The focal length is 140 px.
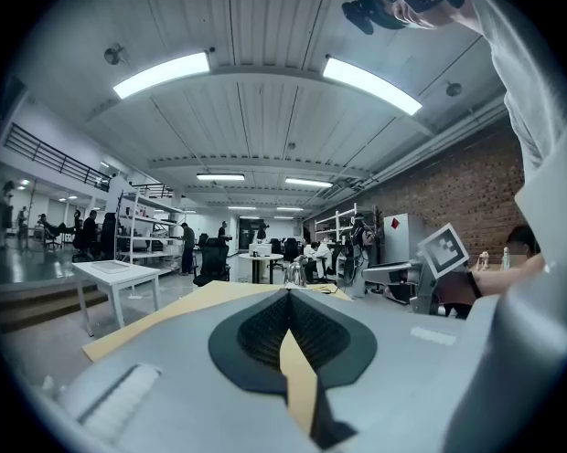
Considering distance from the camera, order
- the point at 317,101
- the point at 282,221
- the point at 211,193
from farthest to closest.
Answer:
the point at 282,221
the point at 211,193
the point at 317,101

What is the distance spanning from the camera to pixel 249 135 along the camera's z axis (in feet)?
6.917

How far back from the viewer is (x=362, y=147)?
87.74 inches

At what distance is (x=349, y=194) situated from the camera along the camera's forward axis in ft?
13.924

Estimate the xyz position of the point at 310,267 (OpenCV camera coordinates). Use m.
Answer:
(0.643, 0.976, 3.196)

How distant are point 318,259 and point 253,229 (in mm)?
3246

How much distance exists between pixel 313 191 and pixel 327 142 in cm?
256.1

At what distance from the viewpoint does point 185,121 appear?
1.595 meters

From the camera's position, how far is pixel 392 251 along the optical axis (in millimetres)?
1986

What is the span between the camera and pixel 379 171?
3005 millimetres

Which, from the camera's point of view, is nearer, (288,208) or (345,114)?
(345,114)

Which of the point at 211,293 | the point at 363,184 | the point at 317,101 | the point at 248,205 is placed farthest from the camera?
the point at 248,205

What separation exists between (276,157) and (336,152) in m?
1.260

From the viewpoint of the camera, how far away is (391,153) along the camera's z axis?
2.227 m

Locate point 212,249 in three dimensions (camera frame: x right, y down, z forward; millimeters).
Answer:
(-1286, 426, 2338)

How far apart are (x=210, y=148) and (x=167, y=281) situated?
10.459ft

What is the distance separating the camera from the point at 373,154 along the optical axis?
2389 millimetres

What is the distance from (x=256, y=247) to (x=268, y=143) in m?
2.039

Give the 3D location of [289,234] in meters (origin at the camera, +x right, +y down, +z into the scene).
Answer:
(0.258, 0.337, 5.963)

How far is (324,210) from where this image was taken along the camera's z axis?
16.312ft

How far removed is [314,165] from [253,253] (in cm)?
233.3

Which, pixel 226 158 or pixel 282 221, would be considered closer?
pixel 226 158

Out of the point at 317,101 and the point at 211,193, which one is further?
the point at 211,193
